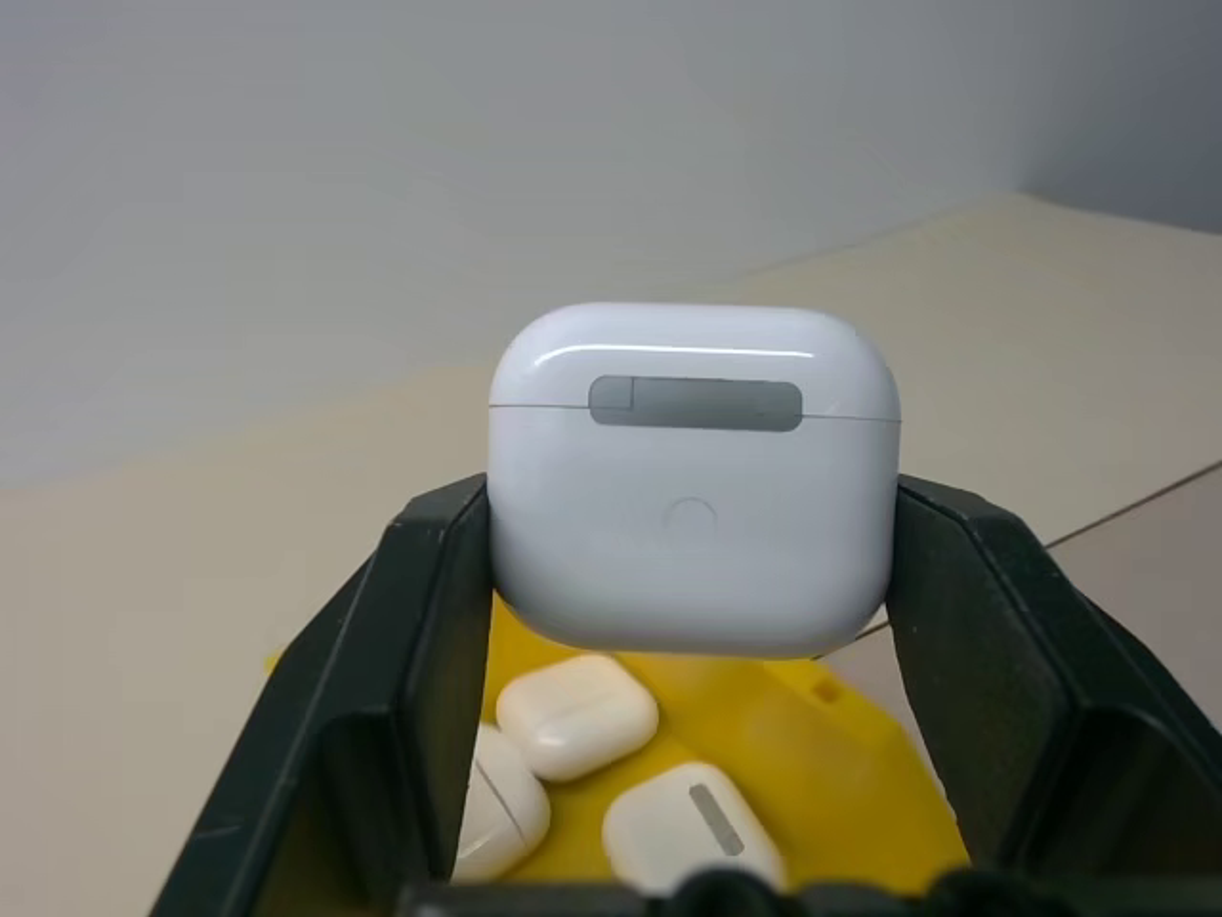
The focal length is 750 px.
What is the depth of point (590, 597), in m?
0.089
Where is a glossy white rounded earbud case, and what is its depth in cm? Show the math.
Location: (694, 459)
Edge pixels: (489, 469), (895, 488)
Size in pixels = sqrt((895 - 489)^2 + (488 - 469)^2) = 406 px
Real size: about 4.8 cm
Depth = focal length * real size / size in pixels = 750 * 4.8 / 406 = 8.9 cm
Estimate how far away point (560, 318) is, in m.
0.092
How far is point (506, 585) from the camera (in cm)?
9.2
